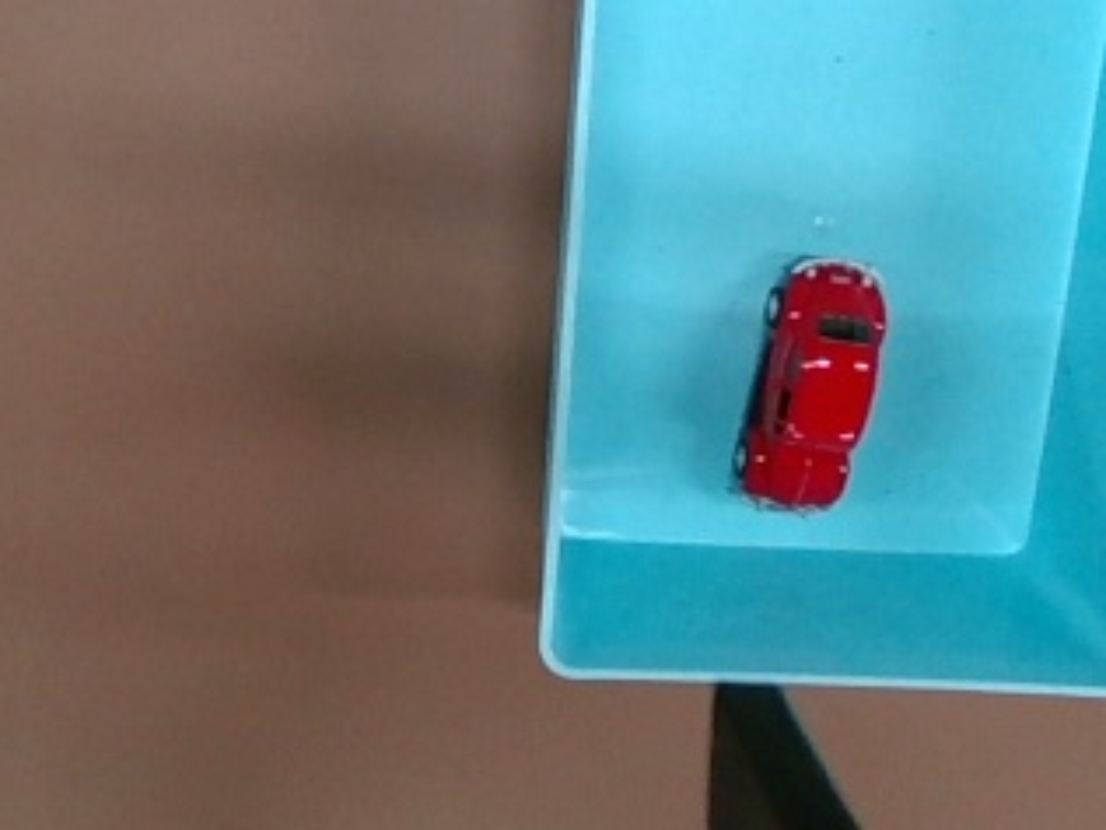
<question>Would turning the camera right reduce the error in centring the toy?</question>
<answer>Yes.</answer>
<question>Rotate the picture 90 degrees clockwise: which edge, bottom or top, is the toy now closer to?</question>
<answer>Bottom.</answer>
